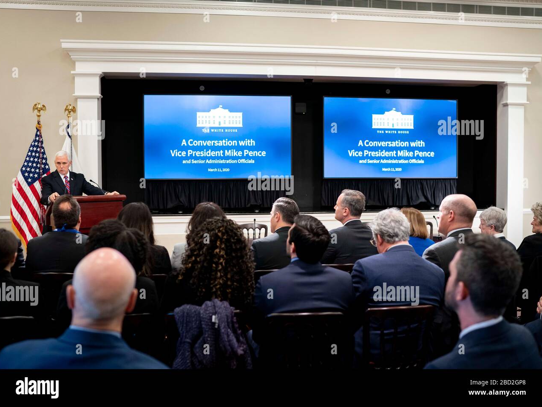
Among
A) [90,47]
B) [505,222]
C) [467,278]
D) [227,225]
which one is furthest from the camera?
[90,47]

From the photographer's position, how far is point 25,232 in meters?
5.39

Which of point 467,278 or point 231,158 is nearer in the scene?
point 467,278

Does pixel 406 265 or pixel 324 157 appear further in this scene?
pixel 324 157

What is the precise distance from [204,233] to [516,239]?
274 inches

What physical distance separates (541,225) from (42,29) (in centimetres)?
650

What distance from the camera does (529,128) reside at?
25.3ft

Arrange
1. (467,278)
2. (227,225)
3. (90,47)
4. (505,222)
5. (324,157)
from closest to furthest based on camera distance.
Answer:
(467,278), (227,225), (505,222), (90,47), (324,157)

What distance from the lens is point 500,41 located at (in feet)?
24.7

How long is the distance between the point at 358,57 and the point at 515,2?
2848 millimetres

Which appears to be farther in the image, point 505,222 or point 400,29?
point 400,29

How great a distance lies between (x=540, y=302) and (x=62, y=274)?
2.53m

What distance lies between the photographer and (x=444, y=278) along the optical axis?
2389 millimetres

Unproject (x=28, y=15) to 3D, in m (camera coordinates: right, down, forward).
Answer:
(-3.33, -2.57, 6.41)

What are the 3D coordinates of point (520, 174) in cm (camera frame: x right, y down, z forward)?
(410, -48, 768)

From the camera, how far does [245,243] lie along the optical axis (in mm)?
2227

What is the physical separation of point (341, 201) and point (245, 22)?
13.4 ft

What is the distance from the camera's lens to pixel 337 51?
699 centimetres

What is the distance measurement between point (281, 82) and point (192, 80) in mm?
1458

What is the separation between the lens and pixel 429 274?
236 centimetres

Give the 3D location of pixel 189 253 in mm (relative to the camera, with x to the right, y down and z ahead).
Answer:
(-386, 239, 2217)

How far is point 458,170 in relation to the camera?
28.3 ft

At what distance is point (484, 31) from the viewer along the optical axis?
747 centimetres
